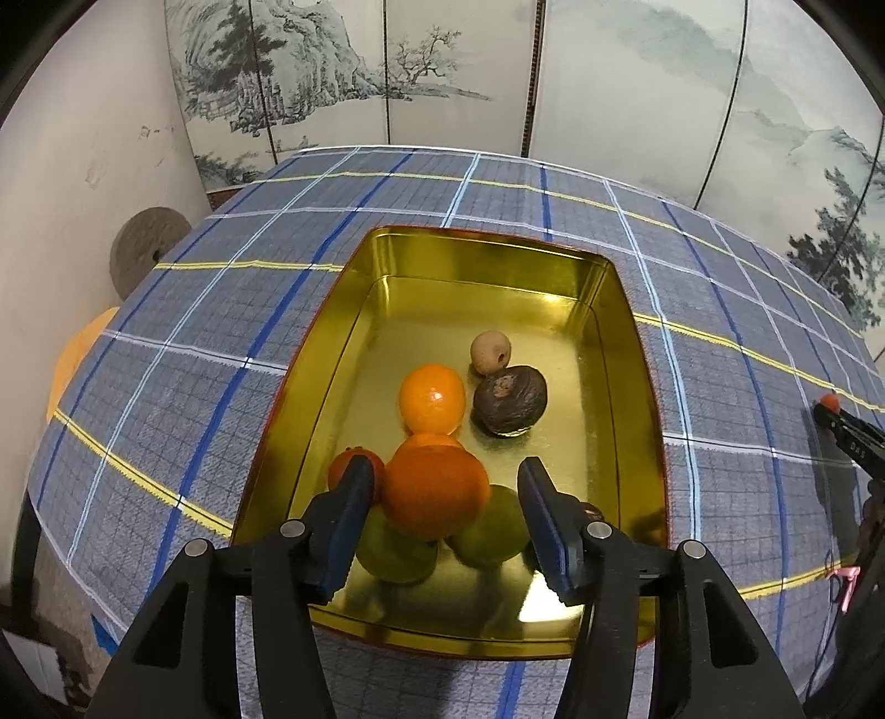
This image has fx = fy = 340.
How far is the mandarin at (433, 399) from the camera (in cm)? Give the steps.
Real span ≈ 3.3 cm
Edge pixels: (398, 399), (465, 399)
Span in pixels = 465 - 398 = 67 px
Depth = focal length · real span / span in pixels = 340 · 3.3 / 67 = 16.7 cm
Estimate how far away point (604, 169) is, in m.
0.674
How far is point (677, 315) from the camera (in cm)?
25.0
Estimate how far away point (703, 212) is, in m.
0.641
